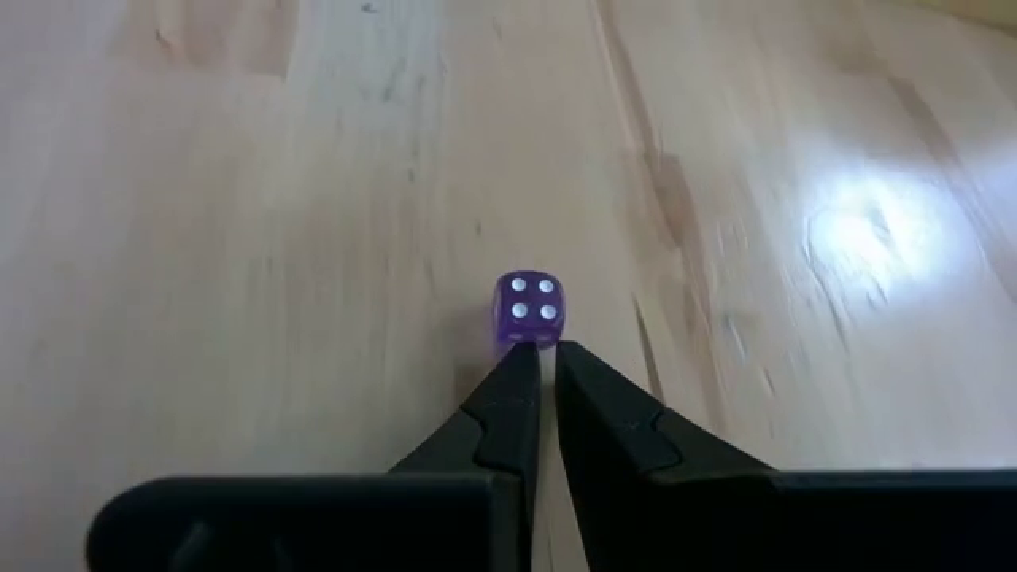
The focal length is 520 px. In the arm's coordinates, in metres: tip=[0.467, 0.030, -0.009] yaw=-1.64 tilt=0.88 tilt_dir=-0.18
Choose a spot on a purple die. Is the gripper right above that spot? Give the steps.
Purple die: at (528, 291)
Where the gripper would land: (553, 375)
Error right in the picture ≈ -0.007 m
Error up in the picture ≈ 0.014 m
Picture right, in the arm's axes = (cos(yaw), sin(yaw)) = (cos(-1.64), sin(-1.64)) = (-0.069, -0.998)
Picture up, in the arm's axes = (-sin(yaw), cos(yaw)) = (0.998, -0.069)
Move = error right × picture right + error up × picture up = -0.007 × (-0.069, -0.998) + 0.014 × (0.998, -0.069) = (0.014, 0.006) m
Goal = tip + move = (0.467, 0.030) + (0.014, 0.006) = (0.481, 0.036) m
Length of the move = √(0.014² + 0.006²) = 0.015 m
Lined up (within 0.02 m)? 0.015 < 0.02, so yes
